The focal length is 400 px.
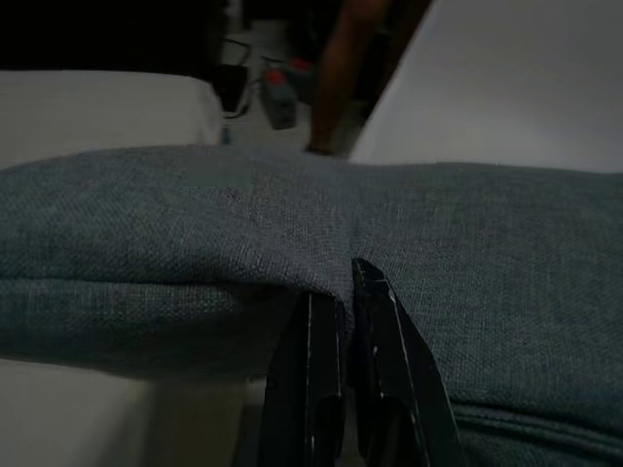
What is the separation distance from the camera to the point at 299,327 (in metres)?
0.078

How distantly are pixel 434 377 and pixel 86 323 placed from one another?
0.075 metres

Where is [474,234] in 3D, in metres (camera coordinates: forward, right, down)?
(0.124, 0.050, 0.001)

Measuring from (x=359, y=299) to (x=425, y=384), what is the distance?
0.077 ft

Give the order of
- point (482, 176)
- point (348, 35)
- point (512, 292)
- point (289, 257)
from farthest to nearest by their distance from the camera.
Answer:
1. point (348, 35)
2. point (482, 176)
3. point (512, 292)
4. point (289, 257)

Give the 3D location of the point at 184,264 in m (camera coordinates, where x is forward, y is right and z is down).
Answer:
(0.085, -0.027, 0.007)

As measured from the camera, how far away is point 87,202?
0.313 ft

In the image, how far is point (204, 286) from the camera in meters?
0.088

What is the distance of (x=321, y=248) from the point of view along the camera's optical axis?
93 millimetres

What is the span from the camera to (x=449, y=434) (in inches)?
2.46

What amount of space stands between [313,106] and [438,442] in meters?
0.957

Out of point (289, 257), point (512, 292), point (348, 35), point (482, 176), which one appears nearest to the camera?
point (289, 257)

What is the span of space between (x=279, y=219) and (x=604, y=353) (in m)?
0.087

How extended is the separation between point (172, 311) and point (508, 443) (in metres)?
0.081

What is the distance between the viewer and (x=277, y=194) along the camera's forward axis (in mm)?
108

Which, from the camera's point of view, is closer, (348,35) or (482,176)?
(482,176)

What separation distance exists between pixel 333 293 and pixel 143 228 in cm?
4.5

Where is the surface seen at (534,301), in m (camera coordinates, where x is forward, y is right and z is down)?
(0.107, 0.060, 0.019)

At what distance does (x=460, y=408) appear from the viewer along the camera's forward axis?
91mm

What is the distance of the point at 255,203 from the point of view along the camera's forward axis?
10.1cm

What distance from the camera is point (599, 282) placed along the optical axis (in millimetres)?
113
